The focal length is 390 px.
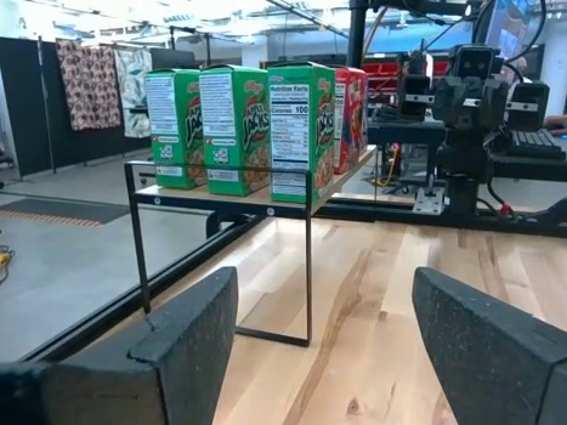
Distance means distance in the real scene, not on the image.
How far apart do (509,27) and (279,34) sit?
4269mm

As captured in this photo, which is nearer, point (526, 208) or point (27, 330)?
point (526, 208)

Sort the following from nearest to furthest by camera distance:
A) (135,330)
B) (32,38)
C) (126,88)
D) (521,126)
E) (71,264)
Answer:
(135,330) < (521,126) < (71,264) < (32,38) < (126,88)

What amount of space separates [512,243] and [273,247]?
15.37 inches

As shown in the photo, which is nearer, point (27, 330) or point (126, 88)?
point (27, 330)

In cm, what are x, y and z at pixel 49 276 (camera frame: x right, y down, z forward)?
(-146.7, 39.9, 246.9)

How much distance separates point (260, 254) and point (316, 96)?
0.336 metres

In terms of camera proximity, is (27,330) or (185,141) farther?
(27,330)

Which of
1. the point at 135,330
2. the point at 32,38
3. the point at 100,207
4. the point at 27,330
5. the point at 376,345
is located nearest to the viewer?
the point at 135,330

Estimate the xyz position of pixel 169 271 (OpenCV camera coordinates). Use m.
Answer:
(-0.154, 0.080, 0.533)

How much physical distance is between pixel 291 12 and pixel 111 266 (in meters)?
3.731

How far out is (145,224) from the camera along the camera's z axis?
10.934ft

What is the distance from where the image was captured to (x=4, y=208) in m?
3.841

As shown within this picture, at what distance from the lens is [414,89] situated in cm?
55.5

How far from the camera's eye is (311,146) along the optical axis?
34.3cm

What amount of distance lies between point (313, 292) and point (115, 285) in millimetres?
2111

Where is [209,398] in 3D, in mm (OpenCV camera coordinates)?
(-15, 39, 82)

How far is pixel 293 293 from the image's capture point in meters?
0.501

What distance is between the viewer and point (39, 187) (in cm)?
455.8

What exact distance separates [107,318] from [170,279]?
10.4 centimetres

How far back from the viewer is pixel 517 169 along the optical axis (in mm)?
1005

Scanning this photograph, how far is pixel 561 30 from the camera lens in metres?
4.712

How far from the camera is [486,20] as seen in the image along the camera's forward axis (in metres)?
1.043
